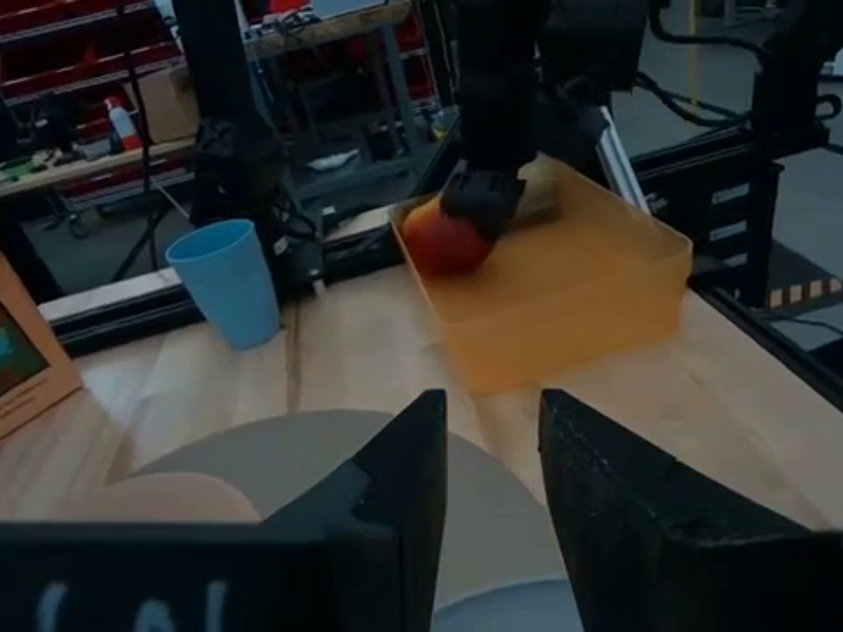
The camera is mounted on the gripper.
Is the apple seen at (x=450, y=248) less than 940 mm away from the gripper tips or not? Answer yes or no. yes
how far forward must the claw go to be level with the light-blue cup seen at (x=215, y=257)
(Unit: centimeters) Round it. 37 cm in the pointing direction.
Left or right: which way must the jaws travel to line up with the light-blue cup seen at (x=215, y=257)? Easy: left.
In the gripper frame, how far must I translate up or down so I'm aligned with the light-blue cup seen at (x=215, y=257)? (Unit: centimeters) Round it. You'd move 6 cm down.
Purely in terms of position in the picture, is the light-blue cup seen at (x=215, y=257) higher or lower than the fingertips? In the picture, the light-blue cup seen at (x=215, y=257) appears higher than the fingertips.
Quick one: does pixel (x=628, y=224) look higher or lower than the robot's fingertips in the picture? In the picture, pixel (x=628, y=224) appears higher than the robot's fingertips.
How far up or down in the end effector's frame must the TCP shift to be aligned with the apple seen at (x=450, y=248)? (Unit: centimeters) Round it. Go 6 cm down.
